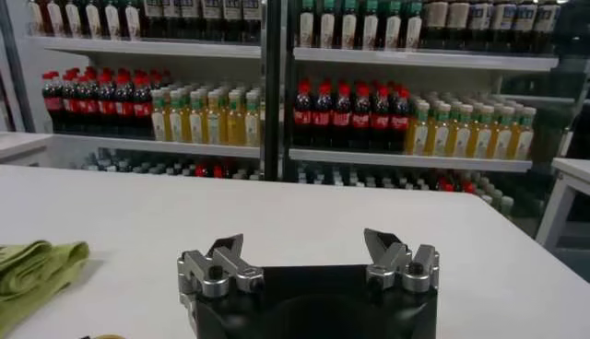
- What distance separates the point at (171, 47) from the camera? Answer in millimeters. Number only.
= 1068
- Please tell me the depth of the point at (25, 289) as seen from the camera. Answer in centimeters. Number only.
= 33.0
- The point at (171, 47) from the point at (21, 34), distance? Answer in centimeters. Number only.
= 126.8
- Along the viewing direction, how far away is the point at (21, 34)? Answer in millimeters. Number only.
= 1667
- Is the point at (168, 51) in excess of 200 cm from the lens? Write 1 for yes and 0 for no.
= 0
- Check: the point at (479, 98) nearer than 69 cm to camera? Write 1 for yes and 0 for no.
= 0
